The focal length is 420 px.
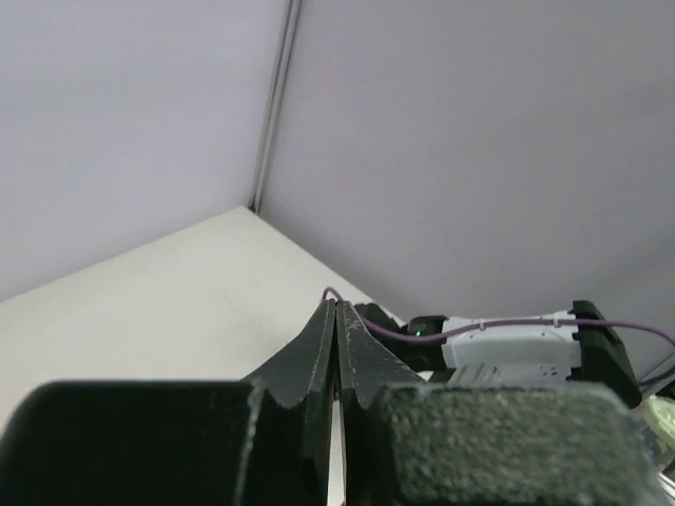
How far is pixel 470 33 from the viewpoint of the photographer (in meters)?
0.740

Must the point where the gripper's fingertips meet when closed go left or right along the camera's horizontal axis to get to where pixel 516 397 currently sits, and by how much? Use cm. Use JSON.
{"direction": "right", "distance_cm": 1.6}

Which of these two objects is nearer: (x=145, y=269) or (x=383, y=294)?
(x=145, y=269)

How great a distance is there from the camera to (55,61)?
602 millimetres

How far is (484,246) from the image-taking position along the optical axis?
2.921 ft

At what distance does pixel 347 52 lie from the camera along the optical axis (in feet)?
2.920

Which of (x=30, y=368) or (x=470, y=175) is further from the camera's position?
(x=470, y=175)

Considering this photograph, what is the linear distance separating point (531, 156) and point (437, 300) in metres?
0.407

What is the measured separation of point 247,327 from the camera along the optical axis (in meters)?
0.874

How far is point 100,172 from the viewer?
77.4 centimetres

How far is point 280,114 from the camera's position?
106.2 cm

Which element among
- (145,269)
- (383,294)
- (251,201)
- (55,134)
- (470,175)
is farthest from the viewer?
(251,201)

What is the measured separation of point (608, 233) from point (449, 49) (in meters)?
0.452

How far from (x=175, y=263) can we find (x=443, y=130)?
2.164 feet

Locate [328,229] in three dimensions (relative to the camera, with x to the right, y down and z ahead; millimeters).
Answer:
(-17, -86, 1126)

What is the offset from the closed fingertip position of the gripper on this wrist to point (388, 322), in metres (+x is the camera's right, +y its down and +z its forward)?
(0.082, 0.074, 0.466)

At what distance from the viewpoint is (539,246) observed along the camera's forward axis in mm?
824

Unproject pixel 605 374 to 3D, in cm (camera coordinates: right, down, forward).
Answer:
(32.9, 13.7, 49.0)

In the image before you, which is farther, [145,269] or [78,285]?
[145,269]

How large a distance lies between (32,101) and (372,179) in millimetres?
657

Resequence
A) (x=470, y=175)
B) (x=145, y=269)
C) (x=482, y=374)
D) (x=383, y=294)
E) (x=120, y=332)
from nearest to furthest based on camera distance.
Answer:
(x=482, y=374)
(x=120, y=332)
(x=470, y=175)
(x=145, y=269)
(x=383, y=294)

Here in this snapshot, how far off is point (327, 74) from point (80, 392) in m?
1.004

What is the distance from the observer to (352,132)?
3.159ft

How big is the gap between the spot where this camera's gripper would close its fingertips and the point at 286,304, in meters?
0.813

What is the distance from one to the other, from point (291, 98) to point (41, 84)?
54.8 centimetres

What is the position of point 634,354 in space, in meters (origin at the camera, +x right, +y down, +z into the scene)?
(0.604, 0.188, 0.813)

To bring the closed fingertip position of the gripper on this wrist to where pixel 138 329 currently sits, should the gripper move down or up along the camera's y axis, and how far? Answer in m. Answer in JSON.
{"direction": "down", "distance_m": 0.115}
